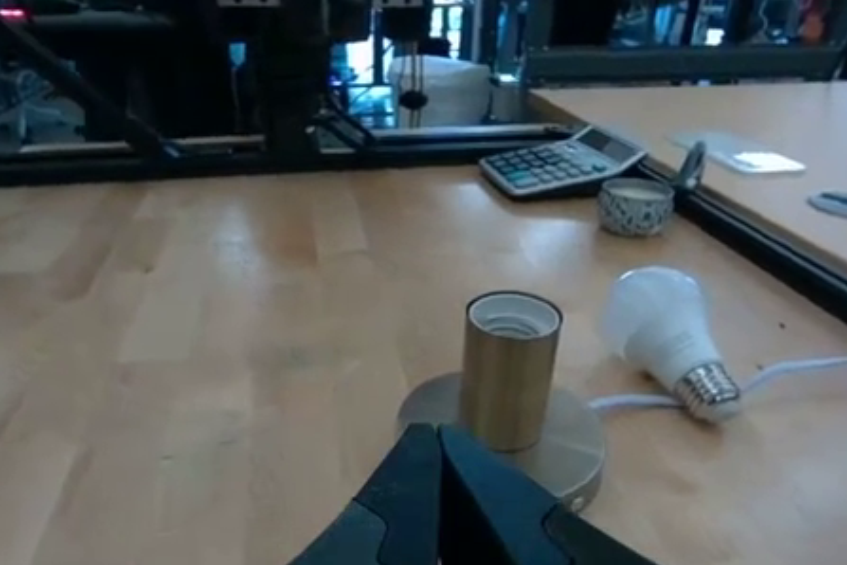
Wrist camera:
Input: What is the length of the lightbulb @ [656, 315] at its widest or tallest, whichever is longer?
A. 15cm
B. 8cm
Output: B.
Input: Could you work out the distance between the lightbulb @ [656, 315] and the calculator @ [554, 169]?
A. 23cm
B. 69cm
C. 34cm
D. 48cm
Output: C.
Input: So how far away from us is the calculator @ [554, 169] in this picture?
A. 15cm
B. 38cm
C. 63cm
D. 24cm
Output: C.
